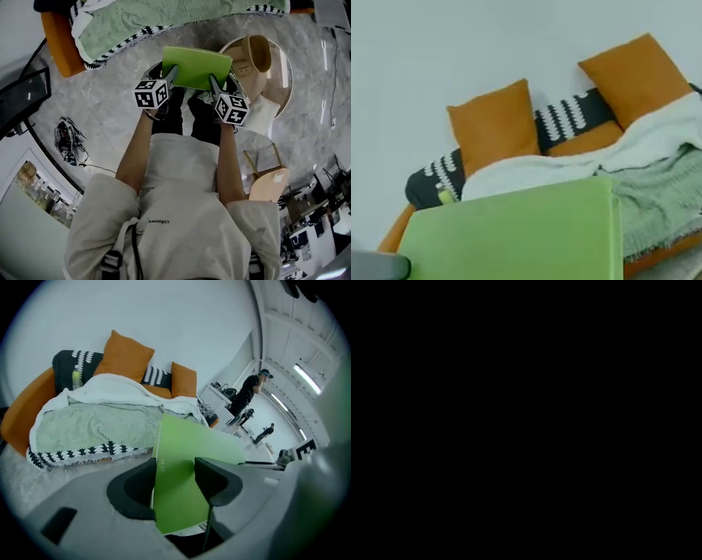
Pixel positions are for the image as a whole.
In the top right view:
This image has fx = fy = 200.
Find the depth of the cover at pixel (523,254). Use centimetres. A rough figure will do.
about 11 centimetres
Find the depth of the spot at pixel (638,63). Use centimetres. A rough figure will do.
about 83 centimetres
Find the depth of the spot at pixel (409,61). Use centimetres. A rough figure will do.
about 95 centimetres
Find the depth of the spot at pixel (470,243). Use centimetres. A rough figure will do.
about 14 centimetres
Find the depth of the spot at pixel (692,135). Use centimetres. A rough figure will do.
about 57 centimetres
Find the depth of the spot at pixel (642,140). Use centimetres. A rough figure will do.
about 69 centimetres
